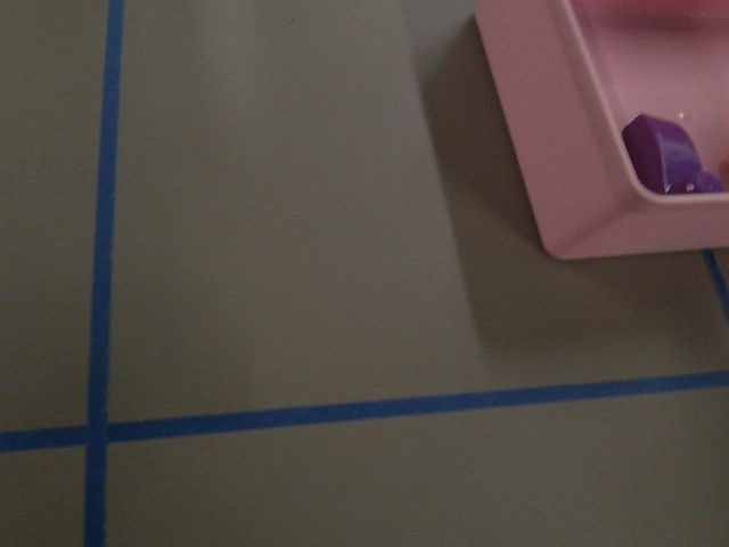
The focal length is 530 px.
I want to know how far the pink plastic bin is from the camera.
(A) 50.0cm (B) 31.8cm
B
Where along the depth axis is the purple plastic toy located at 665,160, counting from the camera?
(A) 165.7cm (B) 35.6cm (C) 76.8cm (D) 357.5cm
B
